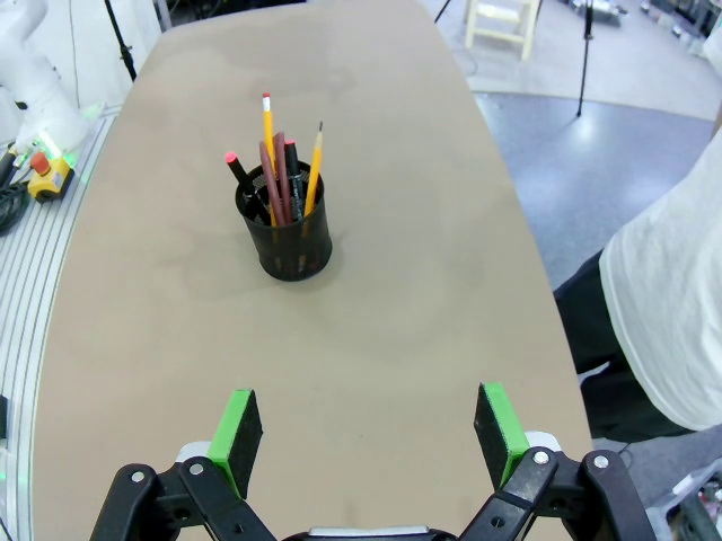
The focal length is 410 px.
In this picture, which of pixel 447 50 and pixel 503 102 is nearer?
pixel 447 50

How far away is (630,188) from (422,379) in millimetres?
1997

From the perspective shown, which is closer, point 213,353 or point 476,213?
point 213,353

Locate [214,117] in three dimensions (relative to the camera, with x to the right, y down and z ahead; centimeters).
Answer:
(-22.5, -25.2, 57.2)

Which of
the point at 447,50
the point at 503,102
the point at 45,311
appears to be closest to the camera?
the point at 45,311

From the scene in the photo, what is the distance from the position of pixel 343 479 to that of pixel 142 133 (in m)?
0.579

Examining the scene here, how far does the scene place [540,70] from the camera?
2.225 m

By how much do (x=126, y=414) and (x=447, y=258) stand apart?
38.2 cm

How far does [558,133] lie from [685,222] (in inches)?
72.26

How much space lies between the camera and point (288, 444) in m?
0.350

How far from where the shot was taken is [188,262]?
0.446m

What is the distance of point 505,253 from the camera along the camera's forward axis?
447 millimetres

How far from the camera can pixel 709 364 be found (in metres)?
0.352

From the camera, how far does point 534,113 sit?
1999 millimetres

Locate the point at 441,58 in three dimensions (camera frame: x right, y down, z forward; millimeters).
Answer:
(144, -396, 647)

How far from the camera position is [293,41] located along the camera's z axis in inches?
26.83

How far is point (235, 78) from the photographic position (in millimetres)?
625

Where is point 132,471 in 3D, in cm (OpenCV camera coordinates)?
(-5.9, 5.0, 8.7)

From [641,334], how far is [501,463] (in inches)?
19.85

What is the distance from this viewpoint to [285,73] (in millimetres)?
624

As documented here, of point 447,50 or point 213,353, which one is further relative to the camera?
point 447,50

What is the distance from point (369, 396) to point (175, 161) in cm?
41.8

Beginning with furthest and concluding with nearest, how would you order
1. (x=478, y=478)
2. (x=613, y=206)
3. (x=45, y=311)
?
(x=613, y=206) > (x=45, y=311) > (x=478, y=478)
